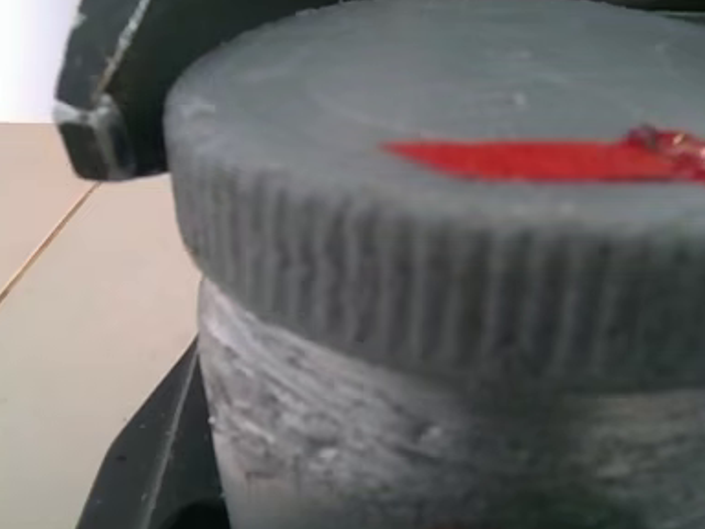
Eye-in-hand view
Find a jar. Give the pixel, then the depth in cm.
509,500, 5.7cm

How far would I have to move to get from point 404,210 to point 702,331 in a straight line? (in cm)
2.3cm

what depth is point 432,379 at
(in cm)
5.4cm

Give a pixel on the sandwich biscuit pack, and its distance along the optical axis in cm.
I can't see the sandwich biscuit pack here.

